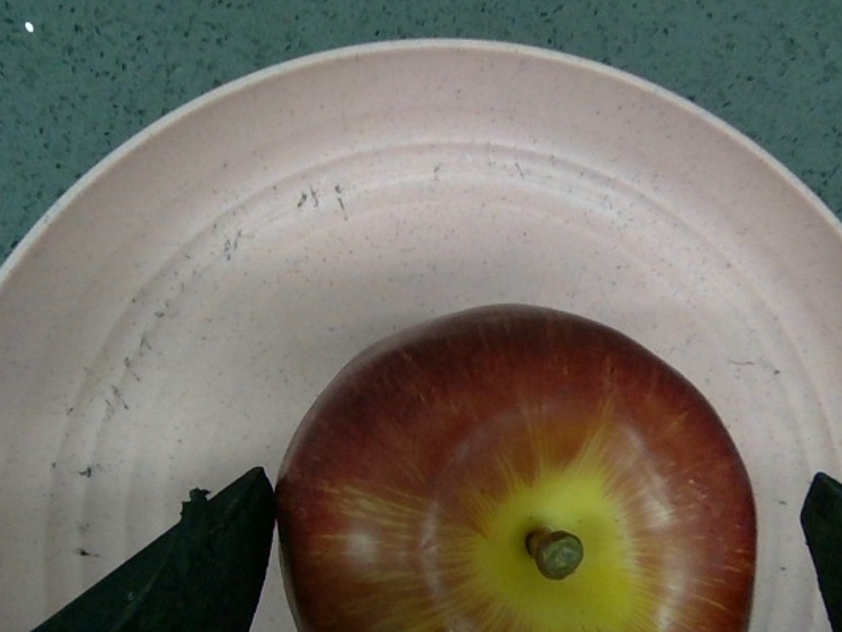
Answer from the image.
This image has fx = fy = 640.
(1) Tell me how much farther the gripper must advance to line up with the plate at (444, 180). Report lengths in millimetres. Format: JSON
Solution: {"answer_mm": 90}
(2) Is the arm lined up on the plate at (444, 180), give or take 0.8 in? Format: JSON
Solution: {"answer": false}
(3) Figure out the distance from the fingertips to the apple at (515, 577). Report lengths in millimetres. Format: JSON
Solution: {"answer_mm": 22}
